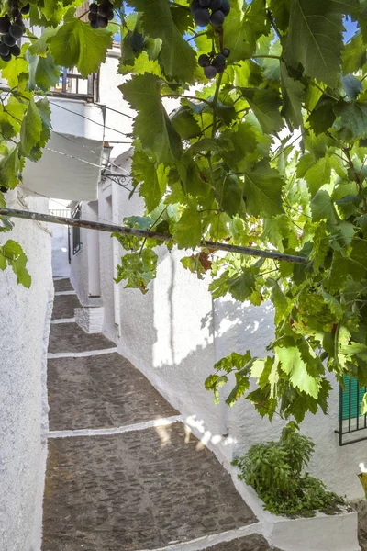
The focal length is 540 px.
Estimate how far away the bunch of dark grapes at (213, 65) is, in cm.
99.4
